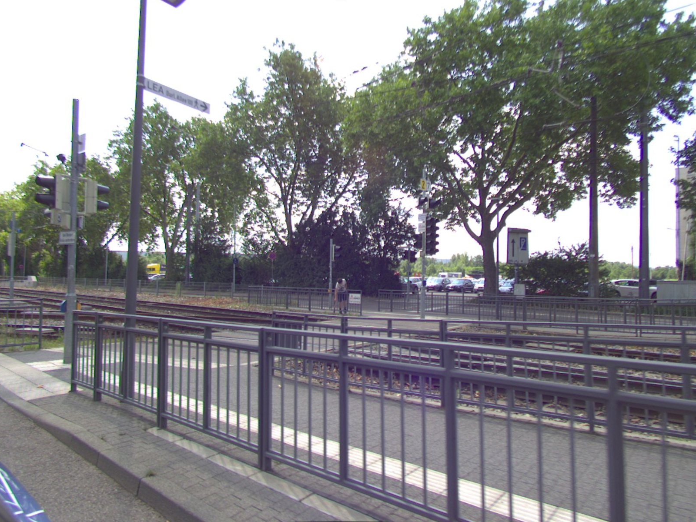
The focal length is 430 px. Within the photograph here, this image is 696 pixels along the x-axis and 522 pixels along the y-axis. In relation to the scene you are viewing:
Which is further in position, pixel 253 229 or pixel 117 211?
pixel 117 211

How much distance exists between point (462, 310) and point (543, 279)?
1030 cm

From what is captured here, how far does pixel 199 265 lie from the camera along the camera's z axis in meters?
43.7

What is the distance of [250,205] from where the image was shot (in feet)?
129

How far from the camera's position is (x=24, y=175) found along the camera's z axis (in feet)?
193

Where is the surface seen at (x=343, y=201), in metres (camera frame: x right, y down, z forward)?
(-0.39, -5.02, 37.44)

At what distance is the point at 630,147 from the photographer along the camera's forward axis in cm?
2492

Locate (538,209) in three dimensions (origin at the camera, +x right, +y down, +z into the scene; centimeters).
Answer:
(1376, -359, 3157)

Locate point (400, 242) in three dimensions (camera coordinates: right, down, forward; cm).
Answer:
(342, -121, 2830)

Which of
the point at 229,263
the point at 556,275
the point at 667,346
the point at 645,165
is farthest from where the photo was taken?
the point at 229,263

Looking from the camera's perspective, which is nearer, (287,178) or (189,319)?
(189,319)

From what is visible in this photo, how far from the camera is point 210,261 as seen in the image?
42419 mm

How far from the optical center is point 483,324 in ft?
42.5

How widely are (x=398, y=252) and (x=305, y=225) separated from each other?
7712mm

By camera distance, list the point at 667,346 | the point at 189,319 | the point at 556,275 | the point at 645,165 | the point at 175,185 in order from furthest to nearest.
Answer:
the point at 175,185
the point at 556,275
the point at 645,165
the point at 189,319
the point at 667,346

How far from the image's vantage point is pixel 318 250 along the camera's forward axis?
33.5 metres

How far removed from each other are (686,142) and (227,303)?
22.3 m

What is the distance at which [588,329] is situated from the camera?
1179cm

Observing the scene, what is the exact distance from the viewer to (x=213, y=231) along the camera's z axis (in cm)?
4336

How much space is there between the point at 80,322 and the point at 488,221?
2196cm

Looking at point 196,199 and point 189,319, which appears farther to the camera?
point 196,199

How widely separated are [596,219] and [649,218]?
2.28m

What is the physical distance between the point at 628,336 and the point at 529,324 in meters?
2.45
